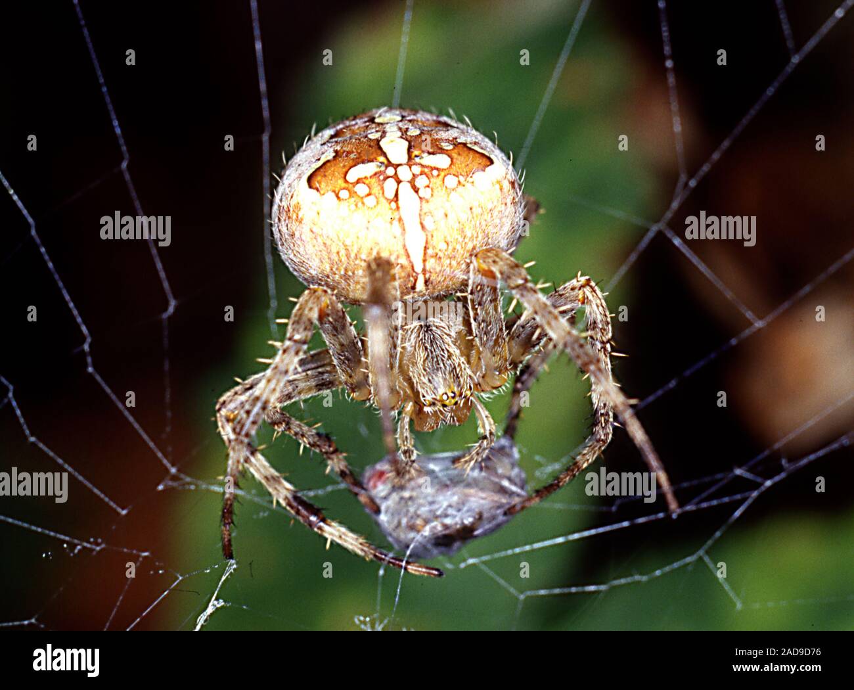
| depth at the spider | 1.9in |
